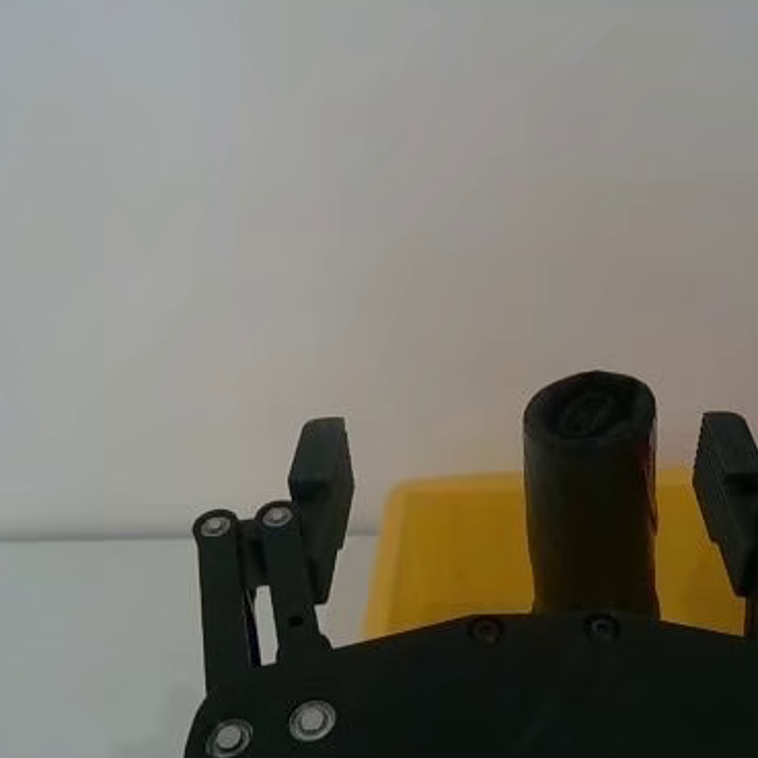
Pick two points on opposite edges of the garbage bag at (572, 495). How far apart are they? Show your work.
Actual size ≈ 4.1 cm
Edges: (525, 496), (654, 494)
Size in pixels = sqrt((654 - 525)^2 + (496 - 494)^2) = 129 px
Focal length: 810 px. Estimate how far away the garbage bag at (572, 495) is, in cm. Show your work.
Distance = focal length * actual size / size in pixels = 810 * 4.1 / 129 = 25.7 cm
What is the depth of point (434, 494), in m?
0.406
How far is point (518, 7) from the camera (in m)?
0.365
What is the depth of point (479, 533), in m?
0.414
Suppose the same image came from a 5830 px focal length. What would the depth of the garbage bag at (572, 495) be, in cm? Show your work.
Distance = focal length * actual size / size in pixels = 5830 * 4.1 / 129 = 185.3 cm
